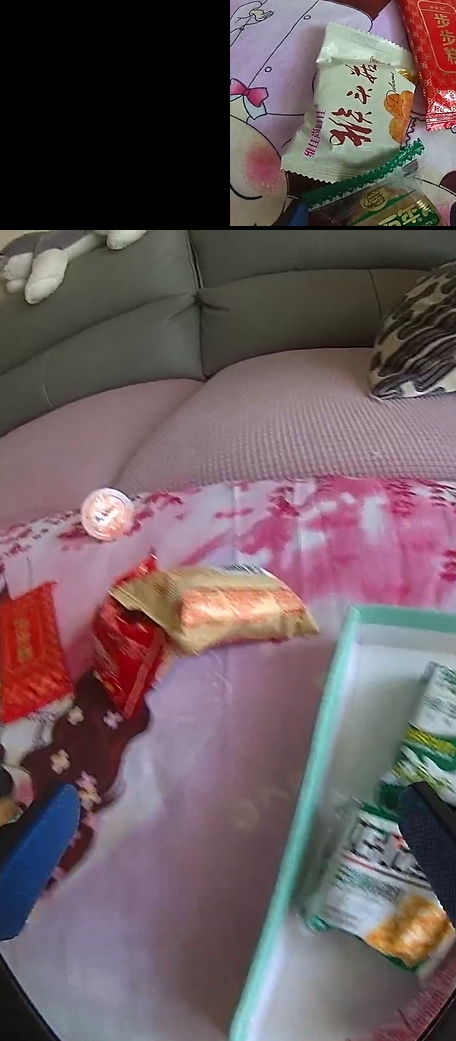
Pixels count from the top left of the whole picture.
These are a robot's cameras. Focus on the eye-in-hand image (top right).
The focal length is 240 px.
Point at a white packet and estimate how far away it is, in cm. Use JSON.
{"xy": [355, 106], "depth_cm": 11.6}
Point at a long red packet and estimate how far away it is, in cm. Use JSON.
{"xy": [446, 53], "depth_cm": 14.1}
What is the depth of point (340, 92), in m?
0.116
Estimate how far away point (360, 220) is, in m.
0.105
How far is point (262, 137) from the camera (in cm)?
12.0
